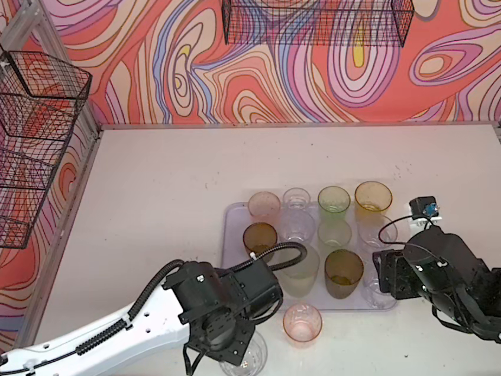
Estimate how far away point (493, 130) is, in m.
1.232
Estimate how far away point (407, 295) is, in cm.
63.1
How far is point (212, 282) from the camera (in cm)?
52.3
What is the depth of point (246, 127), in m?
1.266
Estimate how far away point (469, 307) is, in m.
0.502
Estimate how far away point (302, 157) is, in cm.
116.2
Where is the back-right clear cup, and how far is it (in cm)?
(371, 223), 99.2 cm
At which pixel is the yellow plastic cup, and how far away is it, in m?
(372, 200), 1.024 m
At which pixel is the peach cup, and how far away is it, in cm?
(265, 206), 99.2 cm
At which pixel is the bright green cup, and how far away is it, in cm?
(333, 201), 103.1 cm
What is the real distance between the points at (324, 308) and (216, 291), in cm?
44.3
